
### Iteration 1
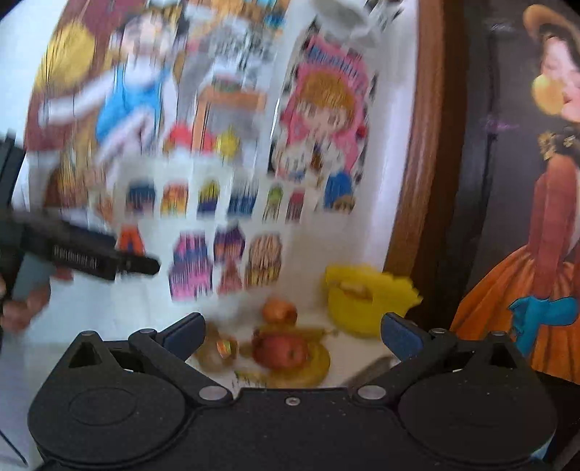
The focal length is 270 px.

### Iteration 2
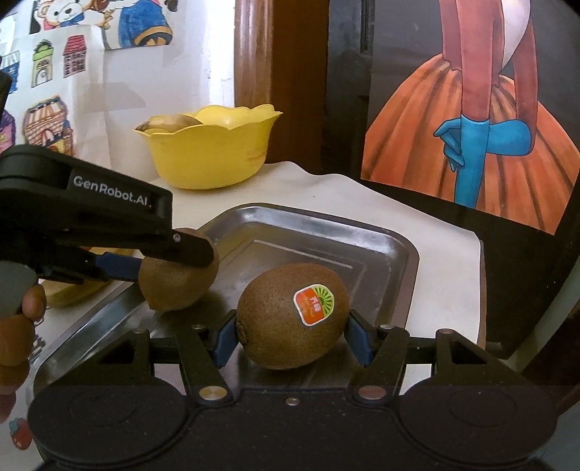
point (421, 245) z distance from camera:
26.9cm.
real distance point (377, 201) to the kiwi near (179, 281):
27.8cm.
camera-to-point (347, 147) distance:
61.6cm.
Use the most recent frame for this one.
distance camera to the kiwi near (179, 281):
16.1cm.
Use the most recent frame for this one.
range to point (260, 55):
36.3cm.
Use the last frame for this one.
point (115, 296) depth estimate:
18.0cm.
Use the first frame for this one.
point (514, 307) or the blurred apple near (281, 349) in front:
The blurred apple near (281, 349).
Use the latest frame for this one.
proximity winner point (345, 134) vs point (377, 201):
Point (377, 201).
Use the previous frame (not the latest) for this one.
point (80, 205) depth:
27.8cm.
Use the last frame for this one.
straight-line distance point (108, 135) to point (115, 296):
28.3cm.
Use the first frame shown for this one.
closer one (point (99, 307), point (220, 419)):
Point (220, 419).
